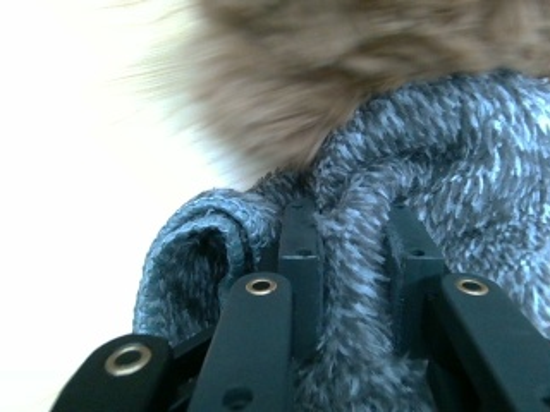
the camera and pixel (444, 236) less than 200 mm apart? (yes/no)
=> yes
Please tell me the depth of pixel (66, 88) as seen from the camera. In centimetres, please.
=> around 16.9 cm
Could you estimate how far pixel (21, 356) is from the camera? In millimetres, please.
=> around 125 mm
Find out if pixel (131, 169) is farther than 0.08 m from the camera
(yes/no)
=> yes
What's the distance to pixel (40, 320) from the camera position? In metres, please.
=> around 0.129 m
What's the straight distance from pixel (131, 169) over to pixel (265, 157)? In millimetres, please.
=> around 56 mm
